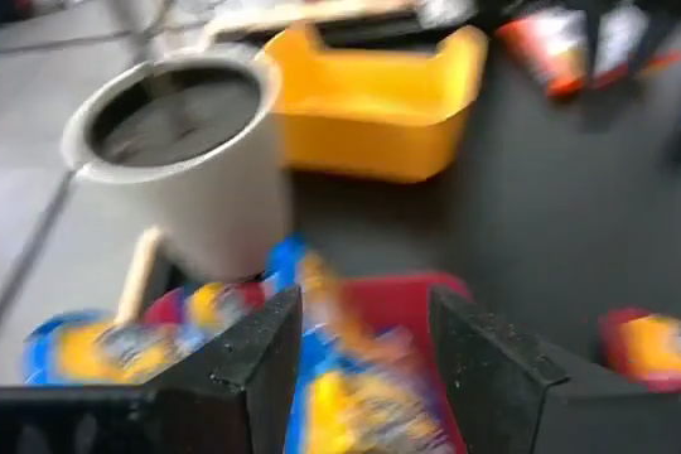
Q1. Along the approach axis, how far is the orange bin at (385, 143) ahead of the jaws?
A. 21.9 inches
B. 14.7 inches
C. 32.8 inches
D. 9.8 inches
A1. D

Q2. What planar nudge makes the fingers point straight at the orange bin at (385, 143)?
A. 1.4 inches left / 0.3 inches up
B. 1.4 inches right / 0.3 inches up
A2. B

